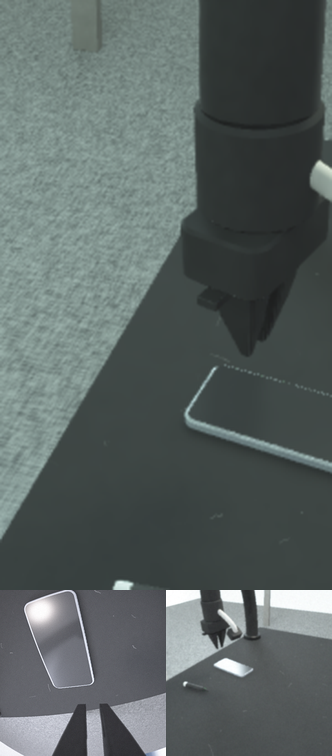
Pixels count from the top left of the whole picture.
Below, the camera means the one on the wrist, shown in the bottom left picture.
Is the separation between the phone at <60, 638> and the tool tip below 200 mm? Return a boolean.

True

